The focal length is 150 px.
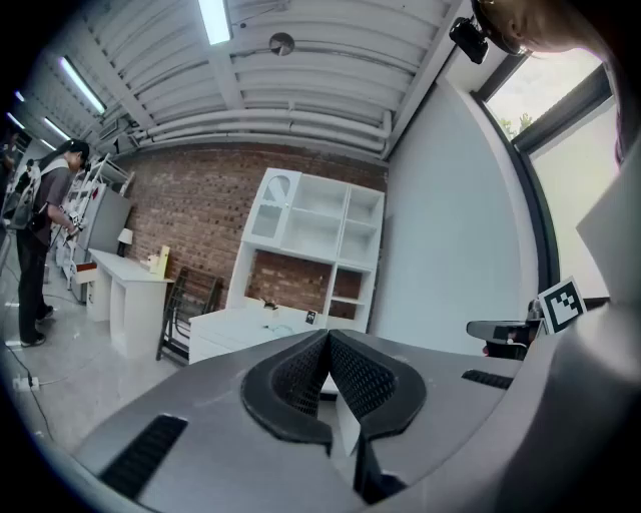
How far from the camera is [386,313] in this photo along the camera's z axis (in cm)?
112.3

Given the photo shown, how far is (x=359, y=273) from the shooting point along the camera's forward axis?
1.376 metres

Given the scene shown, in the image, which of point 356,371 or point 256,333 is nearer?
point 356,371

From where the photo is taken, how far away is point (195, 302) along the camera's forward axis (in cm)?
118.3

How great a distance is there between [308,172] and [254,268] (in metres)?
1.137

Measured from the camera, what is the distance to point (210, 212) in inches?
53.25

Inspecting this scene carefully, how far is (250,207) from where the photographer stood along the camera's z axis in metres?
1.401

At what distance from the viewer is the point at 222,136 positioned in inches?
55.99

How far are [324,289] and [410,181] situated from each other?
3.969 feet

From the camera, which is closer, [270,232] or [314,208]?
[270,232]

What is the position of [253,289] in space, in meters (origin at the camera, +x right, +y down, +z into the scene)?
(-0.632, 0.311, 1.272)

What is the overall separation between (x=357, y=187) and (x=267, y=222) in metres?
0.766

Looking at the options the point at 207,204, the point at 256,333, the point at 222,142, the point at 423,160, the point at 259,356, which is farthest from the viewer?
the point at 222,142

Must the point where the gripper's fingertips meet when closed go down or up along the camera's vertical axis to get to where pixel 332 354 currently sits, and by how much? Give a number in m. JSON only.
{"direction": "down", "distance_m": 0.018}

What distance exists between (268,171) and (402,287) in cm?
138.1

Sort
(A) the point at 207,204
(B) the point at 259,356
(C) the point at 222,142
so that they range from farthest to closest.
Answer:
(C) the point at 222,142, (A) the point at 207,204, (B) the point at 259,356

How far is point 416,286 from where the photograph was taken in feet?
2.817

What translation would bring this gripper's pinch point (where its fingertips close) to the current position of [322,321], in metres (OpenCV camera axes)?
(-0.024, 0.429, 0.932)

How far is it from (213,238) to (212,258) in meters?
0.193

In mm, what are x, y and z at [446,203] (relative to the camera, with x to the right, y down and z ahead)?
(696, -290, 706)

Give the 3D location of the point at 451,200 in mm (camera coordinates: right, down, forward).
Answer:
(699, -296, 667)

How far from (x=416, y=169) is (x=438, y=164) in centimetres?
28.7

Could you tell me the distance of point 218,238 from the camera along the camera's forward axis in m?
1.320

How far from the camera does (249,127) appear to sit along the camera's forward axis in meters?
1.273

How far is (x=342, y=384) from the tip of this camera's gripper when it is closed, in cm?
4.3

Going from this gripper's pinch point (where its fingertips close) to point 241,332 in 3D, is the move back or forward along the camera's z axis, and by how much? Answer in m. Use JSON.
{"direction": "forward", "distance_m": 0.560}

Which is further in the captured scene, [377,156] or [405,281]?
[377,156]
